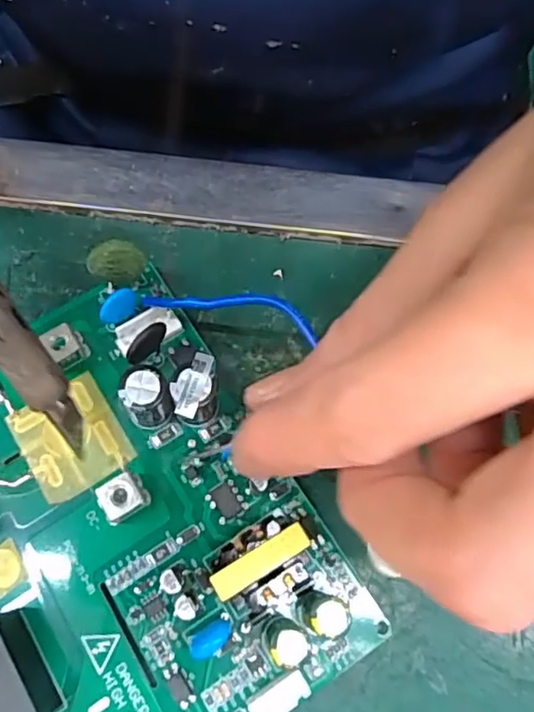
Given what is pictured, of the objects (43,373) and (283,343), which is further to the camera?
(283,343)

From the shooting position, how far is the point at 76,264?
19.6 cm

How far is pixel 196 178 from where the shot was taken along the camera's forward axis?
0.660 ft

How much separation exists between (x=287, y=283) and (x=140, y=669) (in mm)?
120

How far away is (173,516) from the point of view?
0.556ft

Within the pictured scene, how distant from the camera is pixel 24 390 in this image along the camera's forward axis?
0.477 ft

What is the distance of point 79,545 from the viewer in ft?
0.54

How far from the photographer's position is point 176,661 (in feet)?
0.52

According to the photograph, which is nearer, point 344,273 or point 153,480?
point 153,480

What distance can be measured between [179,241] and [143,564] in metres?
0.10

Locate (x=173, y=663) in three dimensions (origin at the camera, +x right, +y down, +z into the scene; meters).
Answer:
(-0.025, 0.079, 0.158)

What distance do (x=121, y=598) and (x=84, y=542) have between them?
0.02m

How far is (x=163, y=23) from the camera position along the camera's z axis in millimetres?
189

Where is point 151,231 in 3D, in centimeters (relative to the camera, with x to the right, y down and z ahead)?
(-4.0, -4.2, 20.0)

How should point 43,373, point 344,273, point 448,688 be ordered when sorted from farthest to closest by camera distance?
1. point 344,273
2. point 448,688
3. point 43,373

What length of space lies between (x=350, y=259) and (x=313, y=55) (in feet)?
0.26

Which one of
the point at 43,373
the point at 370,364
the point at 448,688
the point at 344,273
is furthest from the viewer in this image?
the point at 344,273

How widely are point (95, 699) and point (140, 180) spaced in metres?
0.15

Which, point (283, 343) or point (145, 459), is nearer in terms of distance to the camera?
point (145, 459)

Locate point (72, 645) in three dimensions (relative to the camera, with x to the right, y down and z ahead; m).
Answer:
(-0.051, 0.076, 0.157)

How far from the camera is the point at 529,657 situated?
6.72 inches

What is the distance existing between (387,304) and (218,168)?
105mm

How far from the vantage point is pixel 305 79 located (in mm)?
234
